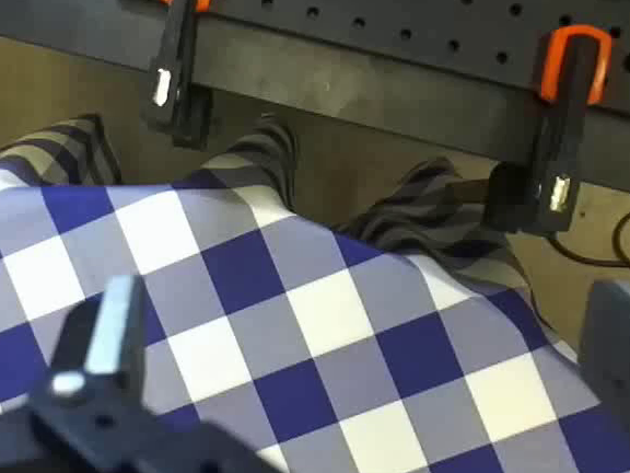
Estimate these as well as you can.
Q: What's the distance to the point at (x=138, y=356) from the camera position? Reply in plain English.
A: The camera's distance to the point at (x=138, y=356) comes out to 13.6 cm.
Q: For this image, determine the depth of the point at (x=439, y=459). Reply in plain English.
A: The estimated depth of the point at (x=439, y=459) from the camera is 51.2 cm.
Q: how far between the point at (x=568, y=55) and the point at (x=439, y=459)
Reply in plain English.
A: From the point at (x=568, y=55) to the point at (x=439, y=459) it is 25.0 cm.
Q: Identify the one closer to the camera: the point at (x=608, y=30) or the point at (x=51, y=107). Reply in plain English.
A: Between the point at (x=608, y=30) and the point at (x=51, y=107), the one more in the foreground is the point at (x=608, y=30).
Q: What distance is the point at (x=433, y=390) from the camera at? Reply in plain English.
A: The z-distance from the camera to the point at (x=433, y=390) is 50.8 cm.
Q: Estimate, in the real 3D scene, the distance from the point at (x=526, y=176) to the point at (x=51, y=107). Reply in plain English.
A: The Euclidean distance from the point at (x=526, y=176) to the point at (x=51, y=107) measures 90.7 cm.
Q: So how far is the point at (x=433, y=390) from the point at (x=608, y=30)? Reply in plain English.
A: The straight-line distance between the point at (x=433, y=390) and the point at (x=608, y=30) is 23.0 cm.
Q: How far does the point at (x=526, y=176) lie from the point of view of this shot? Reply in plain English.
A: In this image, the depth of the point at (x=526, y=176) is roughly 49.7 cm.
